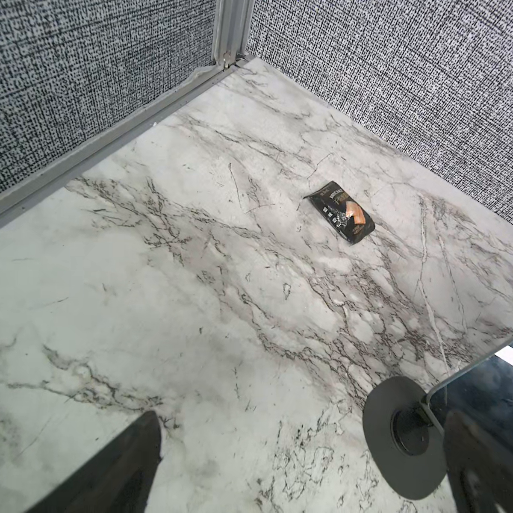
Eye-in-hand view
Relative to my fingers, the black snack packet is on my right.
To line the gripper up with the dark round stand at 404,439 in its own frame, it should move 9 centimetres to the right and 14 centimetres down.
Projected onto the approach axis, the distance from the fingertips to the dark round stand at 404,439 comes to 9 centimetres.
